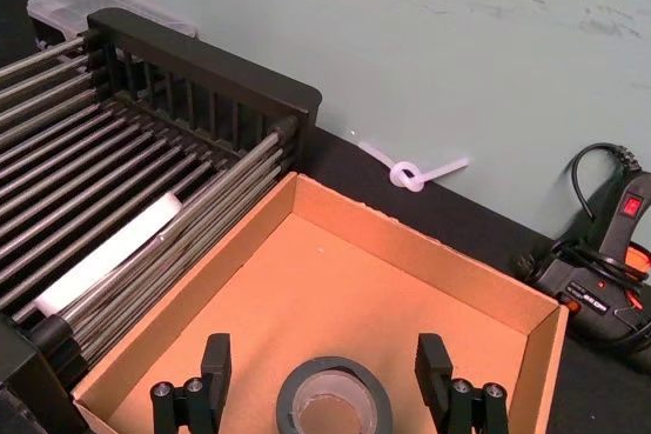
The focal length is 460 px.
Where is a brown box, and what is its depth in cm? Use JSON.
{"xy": [317, 275], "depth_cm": 32.2}
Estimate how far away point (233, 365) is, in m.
0.27
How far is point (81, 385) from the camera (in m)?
0.21
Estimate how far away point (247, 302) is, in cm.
30.0
